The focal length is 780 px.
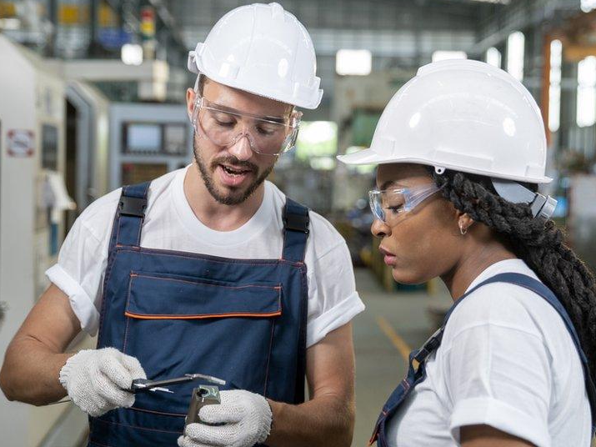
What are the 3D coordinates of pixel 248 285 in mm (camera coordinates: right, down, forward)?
(-110, 139, 1738)

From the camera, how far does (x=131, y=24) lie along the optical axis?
15.4 meters

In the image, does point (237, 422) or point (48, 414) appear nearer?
point (237, 422)

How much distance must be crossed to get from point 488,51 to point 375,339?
1754 cm

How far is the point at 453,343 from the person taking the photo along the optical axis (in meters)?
1.13

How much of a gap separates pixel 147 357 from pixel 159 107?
5.72 m

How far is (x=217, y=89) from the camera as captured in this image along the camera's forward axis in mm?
1787

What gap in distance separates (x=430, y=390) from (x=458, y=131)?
0.43 m

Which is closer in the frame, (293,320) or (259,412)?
(259,412)

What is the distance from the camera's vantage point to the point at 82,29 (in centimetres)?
1614

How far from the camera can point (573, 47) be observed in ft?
28.6

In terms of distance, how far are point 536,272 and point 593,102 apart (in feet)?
50.0

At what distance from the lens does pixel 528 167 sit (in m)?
1.32

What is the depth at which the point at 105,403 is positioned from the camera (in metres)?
1.49

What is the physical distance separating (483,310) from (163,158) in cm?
629

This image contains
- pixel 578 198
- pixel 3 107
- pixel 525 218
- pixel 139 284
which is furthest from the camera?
pixel 578 198

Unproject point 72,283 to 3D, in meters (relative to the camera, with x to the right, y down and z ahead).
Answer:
(-0.51, 0.13, 1.75)

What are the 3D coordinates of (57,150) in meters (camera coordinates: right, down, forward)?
(-1.30, -0.39, 4.18)

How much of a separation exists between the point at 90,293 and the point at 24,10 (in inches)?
182

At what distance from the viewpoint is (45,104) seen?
3.91 metres

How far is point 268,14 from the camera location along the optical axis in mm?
1846

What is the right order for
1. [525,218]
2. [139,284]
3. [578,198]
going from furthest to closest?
1. [578,198]
2. [139,284]
3. [525,218]

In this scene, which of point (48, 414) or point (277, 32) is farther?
point (48, 414)
